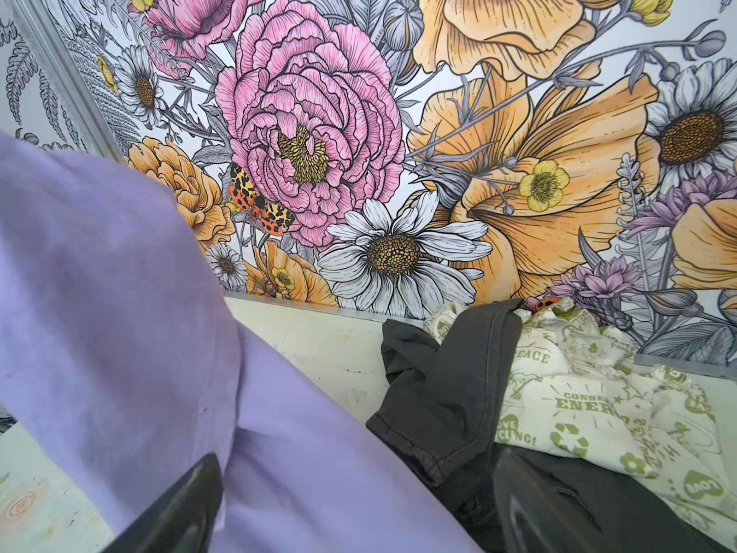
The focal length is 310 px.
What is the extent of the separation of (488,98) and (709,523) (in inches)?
19.32

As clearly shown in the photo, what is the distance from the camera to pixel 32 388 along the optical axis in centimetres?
12.0

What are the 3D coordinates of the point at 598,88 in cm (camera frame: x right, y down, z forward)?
(26.1, -19.9, 37.6)

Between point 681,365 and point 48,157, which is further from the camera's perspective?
point 681,365

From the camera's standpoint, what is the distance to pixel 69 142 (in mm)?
630

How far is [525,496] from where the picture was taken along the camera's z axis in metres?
0.074

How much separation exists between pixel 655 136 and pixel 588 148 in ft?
0.205

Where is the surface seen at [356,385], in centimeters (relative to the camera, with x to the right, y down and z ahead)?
(-2.2, 17.3, 51.1)

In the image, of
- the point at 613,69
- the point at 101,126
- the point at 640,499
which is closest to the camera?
the point at 640,499

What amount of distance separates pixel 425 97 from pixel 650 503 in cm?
48.0

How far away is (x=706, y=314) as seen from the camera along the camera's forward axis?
18.06 inches

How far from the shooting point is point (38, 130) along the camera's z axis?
0.584 meters

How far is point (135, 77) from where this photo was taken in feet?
1.904

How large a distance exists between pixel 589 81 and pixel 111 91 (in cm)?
80.9

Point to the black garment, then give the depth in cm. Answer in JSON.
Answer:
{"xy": [451, 392], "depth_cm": 37.2}

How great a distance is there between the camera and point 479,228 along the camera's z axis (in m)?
0.505

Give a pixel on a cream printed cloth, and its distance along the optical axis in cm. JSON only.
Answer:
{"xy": [593, 397], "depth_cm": 31.9}

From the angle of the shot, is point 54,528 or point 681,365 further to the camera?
point 681,365

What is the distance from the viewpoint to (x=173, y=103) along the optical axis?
58.3cm
